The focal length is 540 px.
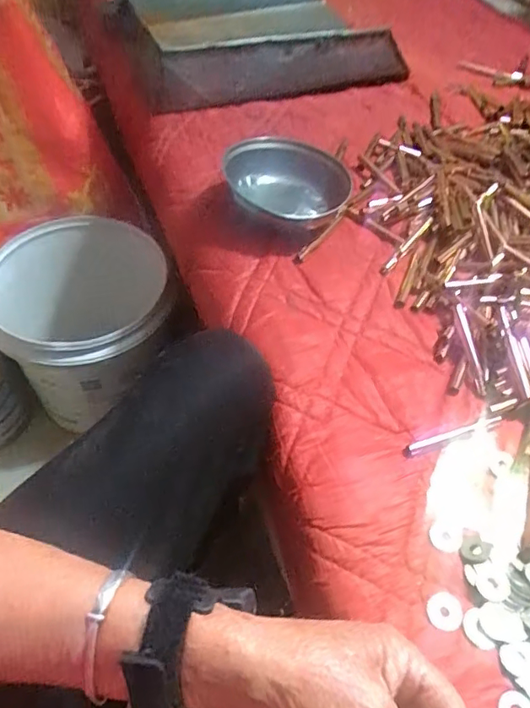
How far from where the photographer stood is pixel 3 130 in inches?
30.16

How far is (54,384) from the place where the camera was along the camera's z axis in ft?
2.573

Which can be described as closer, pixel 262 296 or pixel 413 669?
pixel 413 669

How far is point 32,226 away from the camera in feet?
2.787

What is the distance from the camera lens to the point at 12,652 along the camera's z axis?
0.269m

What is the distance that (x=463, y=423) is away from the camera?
1.529 feet

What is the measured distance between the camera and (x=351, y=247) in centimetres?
58.6

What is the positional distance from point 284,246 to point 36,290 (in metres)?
0.508

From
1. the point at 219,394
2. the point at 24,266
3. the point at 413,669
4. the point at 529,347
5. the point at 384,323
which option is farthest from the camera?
the point at 24,266

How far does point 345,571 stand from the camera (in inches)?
15.10

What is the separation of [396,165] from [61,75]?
59.9cm

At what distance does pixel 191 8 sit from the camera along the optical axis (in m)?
0.845

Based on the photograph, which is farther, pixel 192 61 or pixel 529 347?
pixel 192 61

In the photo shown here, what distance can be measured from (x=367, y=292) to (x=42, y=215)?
1.876 feet

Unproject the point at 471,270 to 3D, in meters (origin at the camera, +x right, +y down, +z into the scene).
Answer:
(0.214, -0.086, 0.558)

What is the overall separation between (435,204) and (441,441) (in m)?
0.296

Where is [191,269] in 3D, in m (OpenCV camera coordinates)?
(-0.081, -0.093, 0.591)

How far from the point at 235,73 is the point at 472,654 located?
0.689 metres

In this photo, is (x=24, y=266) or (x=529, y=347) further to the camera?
(x=24, y=266)

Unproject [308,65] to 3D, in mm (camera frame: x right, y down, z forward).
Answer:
(58, -387, 723)

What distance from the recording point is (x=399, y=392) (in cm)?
47.9

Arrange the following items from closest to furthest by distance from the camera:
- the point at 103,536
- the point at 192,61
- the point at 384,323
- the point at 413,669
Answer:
the point at 413,669 → the point at 103,536 → the point at 384,323 → the point at 192,61

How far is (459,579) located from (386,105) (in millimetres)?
637
